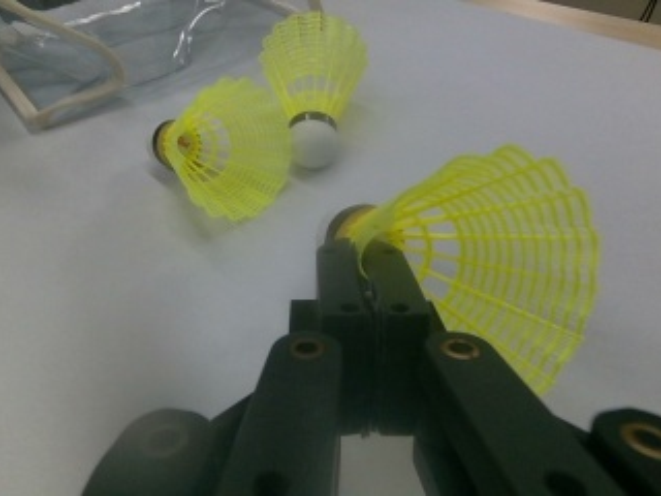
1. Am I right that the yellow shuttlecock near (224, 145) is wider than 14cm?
No
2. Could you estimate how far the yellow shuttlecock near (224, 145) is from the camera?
23.6cm
